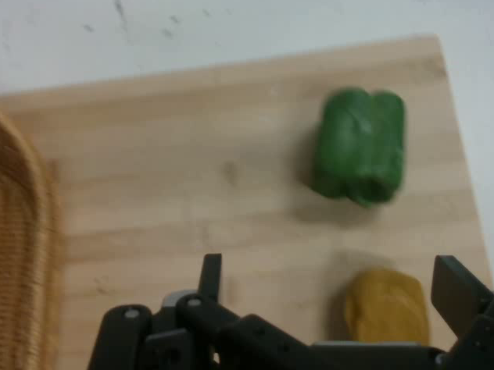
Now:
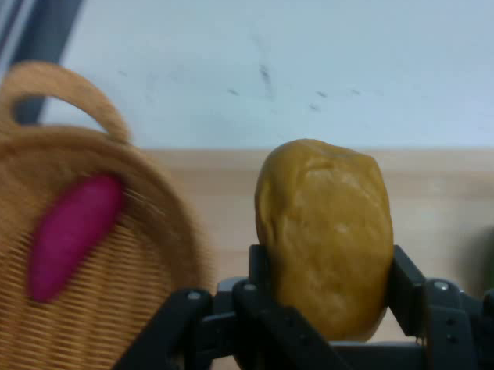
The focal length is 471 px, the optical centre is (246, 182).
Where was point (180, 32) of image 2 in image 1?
out of view
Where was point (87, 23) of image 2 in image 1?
out of view
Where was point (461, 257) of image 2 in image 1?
[296, 150]
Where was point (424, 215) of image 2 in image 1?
[265, 118]
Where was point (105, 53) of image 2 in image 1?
out of view
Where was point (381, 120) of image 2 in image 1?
[226, 37]
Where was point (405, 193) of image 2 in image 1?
[248, 102]
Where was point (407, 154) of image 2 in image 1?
[248, 66]
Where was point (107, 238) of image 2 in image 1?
out of view
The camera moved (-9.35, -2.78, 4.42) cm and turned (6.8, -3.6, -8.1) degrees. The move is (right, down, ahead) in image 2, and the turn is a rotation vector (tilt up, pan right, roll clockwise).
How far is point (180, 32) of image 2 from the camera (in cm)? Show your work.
In image 1: out of view, so can't triangulate
Depth: about 48.4 cm
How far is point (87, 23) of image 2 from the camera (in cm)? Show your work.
In image 1: out of view, so can't triangulate
Depth: about 50.4 cm
